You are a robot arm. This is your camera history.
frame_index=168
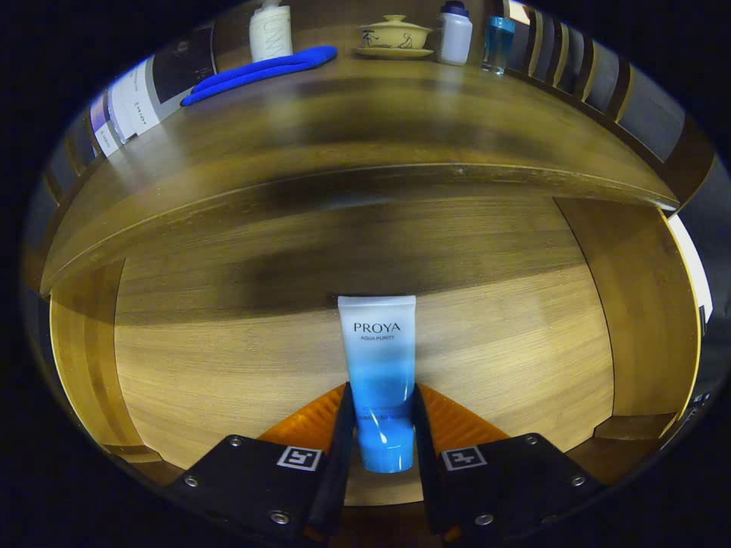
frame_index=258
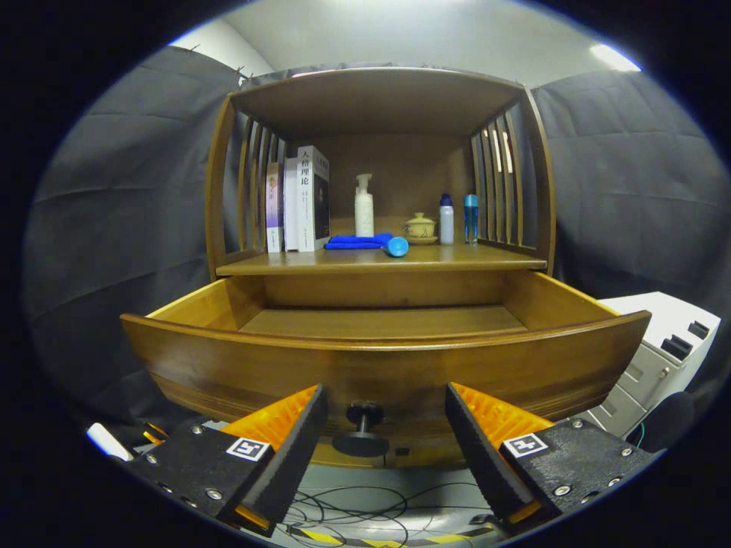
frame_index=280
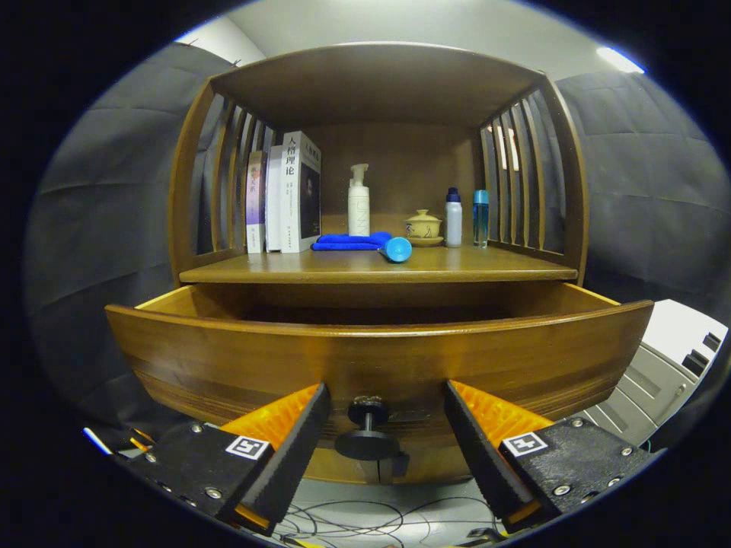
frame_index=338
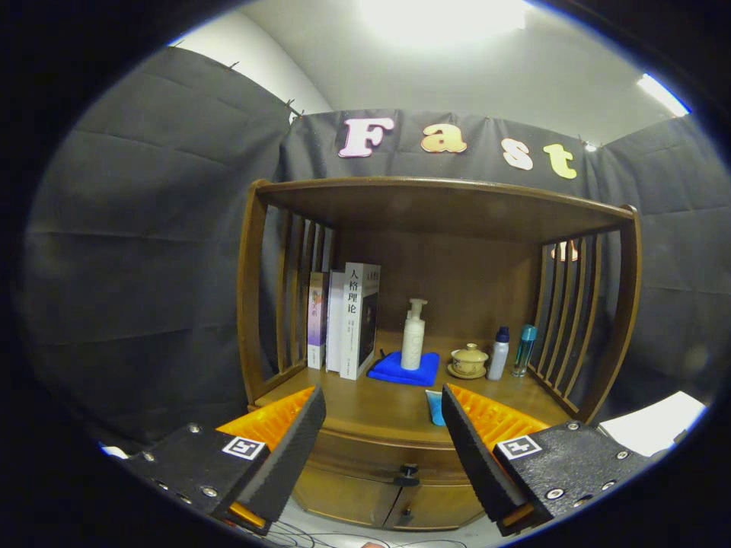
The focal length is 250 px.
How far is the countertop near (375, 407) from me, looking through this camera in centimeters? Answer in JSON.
{"estimate_cm": 34.9}
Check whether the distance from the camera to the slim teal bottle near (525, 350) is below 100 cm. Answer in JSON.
{"estimate": true}
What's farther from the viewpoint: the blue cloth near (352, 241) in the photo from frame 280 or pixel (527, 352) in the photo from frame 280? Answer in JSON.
{"estimate": "blue cloth near (352, 241) in the photo from frame 280"}
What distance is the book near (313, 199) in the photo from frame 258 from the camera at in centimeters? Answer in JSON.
{"estimate_cm": 48.5}
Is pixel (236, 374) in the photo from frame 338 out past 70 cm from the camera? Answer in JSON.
{"estimate": true}
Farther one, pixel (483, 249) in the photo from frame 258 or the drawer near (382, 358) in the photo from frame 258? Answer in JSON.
{"estimate": "pixel (483, 249) in the photo from frame 258"}
